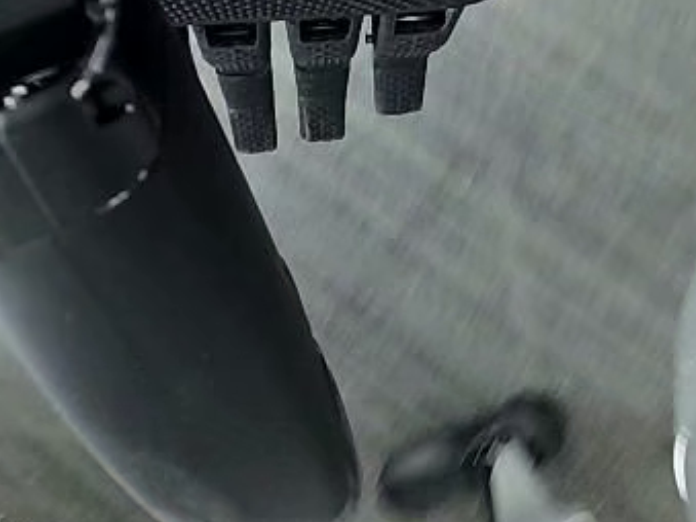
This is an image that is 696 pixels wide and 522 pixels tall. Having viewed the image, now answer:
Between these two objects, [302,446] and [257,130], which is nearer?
[302,446]

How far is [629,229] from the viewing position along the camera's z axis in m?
0.599

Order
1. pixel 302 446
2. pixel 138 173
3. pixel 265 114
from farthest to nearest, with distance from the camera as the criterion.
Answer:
pixel 265 114 > pixel 302 446 > pixel 138 173

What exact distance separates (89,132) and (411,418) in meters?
0.640

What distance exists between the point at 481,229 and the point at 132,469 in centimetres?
56.3

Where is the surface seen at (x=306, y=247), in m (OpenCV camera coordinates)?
(-0.045, -0.015, 0.657)

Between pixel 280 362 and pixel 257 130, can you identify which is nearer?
pixel 280 362

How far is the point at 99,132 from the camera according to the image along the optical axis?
0.185 feet

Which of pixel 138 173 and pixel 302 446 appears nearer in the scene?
pixel 138 173

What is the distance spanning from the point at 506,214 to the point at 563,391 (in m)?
0.175

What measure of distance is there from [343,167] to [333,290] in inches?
5.11

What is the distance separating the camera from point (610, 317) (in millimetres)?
614

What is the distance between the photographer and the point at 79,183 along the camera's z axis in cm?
5.8

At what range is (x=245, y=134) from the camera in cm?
16.9

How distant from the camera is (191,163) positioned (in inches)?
2.61

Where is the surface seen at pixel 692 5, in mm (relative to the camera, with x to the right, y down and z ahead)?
(293, -222, 564)

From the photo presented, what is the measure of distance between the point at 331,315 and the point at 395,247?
0.100 m

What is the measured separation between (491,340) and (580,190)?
16.4 centimetres

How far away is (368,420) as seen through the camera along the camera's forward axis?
0.675 m

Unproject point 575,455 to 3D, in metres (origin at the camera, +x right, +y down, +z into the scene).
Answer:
(0.212, 0.182, 0.646)

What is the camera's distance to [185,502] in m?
0.085

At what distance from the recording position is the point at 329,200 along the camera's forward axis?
0.642 m

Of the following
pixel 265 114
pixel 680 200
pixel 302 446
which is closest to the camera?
pixel 302 446
